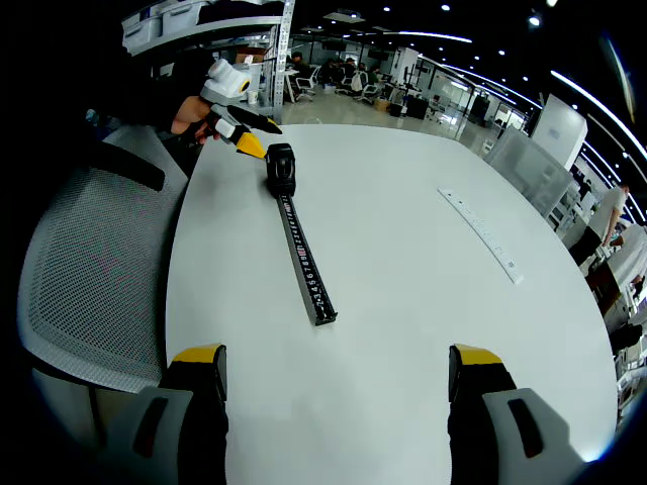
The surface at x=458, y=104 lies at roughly 419.3 cm from the camera.
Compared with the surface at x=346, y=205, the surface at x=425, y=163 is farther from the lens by 20.6 cm.
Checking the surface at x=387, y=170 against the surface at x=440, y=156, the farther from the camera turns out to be the surface at x=440, y=156.
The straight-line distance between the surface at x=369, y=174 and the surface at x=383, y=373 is 41.4 cm.
